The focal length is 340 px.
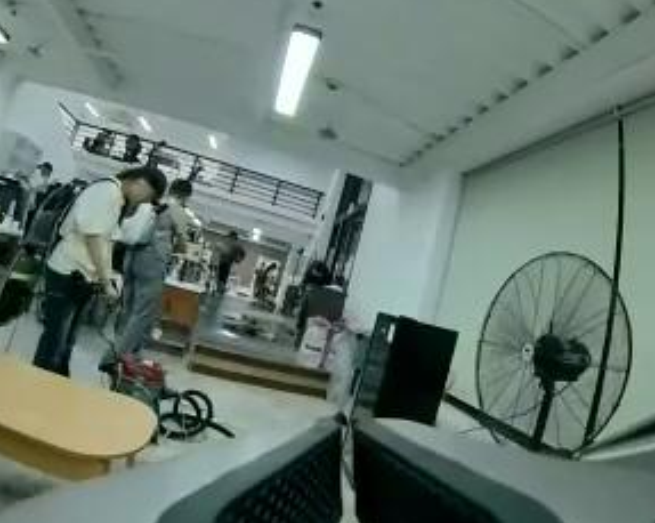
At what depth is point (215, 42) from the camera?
2.750 meters

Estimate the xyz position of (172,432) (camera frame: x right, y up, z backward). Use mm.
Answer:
(-997, -1103, -2011)

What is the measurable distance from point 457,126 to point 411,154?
2.923ft

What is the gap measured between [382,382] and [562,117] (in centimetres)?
226.2

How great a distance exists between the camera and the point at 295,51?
7.082 feet

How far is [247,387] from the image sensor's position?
341.3 centimetres

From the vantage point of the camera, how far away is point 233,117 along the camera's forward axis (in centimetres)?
406.9

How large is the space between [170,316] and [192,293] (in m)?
0.363

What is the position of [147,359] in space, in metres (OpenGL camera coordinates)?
(-1.843, -1.014, -3.279)

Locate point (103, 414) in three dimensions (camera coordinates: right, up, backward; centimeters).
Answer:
(-85.9, -59.3, -115.2)

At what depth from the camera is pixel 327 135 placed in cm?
339.6

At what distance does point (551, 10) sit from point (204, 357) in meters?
4.278

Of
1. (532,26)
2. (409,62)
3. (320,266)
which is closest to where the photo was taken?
(532,26)

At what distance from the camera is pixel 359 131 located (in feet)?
12.650

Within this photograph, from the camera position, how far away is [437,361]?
6.651 ft

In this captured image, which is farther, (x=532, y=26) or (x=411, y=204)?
(x=411, y=204)

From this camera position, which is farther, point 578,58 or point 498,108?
point 498,108

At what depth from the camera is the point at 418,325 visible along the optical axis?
2009mm

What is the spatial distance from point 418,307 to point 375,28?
8.474 ft

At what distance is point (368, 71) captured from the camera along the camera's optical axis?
2.753 meters

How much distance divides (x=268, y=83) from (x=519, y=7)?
242.1 cm

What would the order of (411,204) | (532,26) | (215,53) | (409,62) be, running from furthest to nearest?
(411,204) > (215,53) > (409,62) > (532,26)

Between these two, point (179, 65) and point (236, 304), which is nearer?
point (179, 65)
